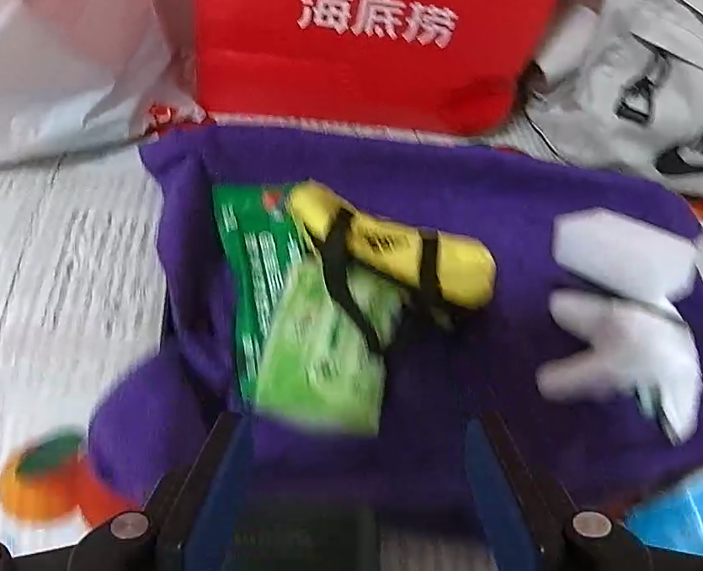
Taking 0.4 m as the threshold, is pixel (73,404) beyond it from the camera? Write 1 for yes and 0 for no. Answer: 0
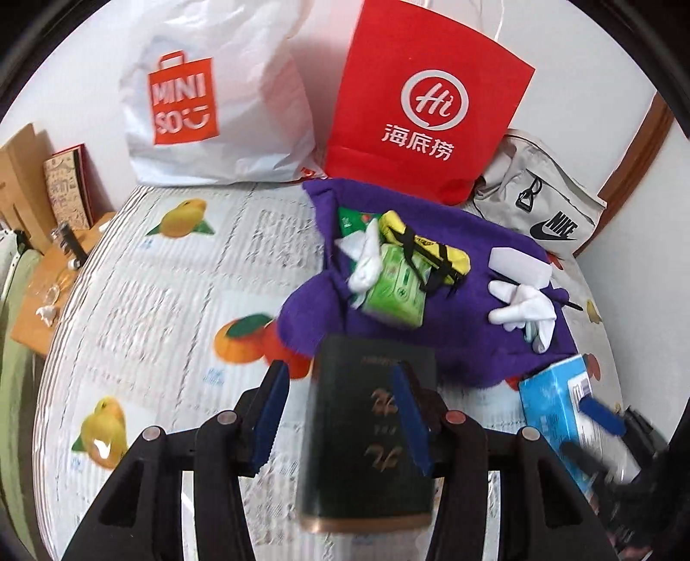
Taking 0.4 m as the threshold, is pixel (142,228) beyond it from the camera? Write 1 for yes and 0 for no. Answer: 0
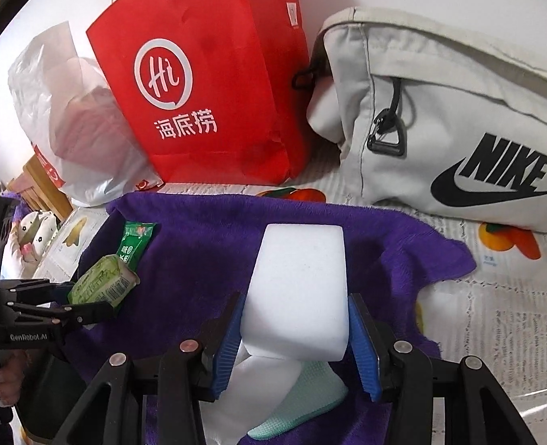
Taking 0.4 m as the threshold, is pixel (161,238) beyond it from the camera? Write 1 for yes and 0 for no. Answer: 0
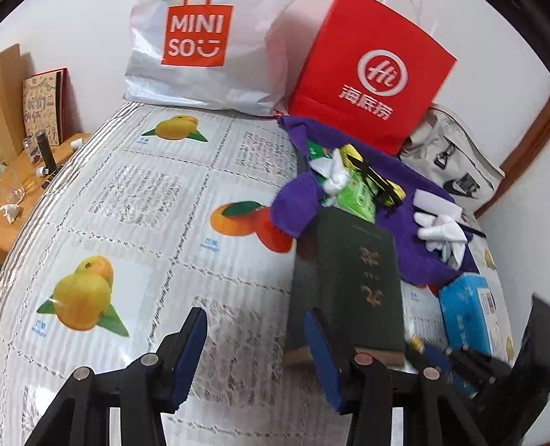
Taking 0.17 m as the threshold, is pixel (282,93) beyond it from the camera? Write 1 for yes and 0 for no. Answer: 1
